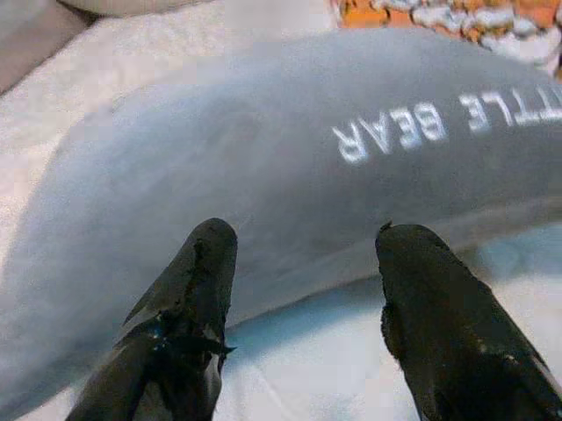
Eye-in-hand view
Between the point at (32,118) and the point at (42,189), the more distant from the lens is the point at (32,118).
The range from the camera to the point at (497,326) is 61mm.
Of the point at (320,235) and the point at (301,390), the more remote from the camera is the point at (301,390).
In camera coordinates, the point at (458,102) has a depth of 200mm.
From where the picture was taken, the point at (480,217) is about 205mm away.
